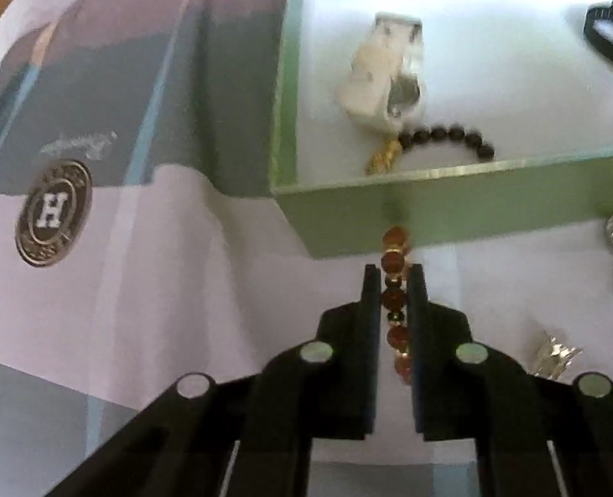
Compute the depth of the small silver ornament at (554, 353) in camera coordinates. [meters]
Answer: 0.155 m
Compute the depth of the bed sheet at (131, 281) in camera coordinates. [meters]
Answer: 0.214 m
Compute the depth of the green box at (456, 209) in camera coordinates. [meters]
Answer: 0.148 m
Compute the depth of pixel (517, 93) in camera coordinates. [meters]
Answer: 0.204 m
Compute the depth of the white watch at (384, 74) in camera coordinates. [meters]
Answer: 0.163 m
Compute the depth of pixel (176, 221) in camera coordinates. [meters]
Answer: 0.195 m
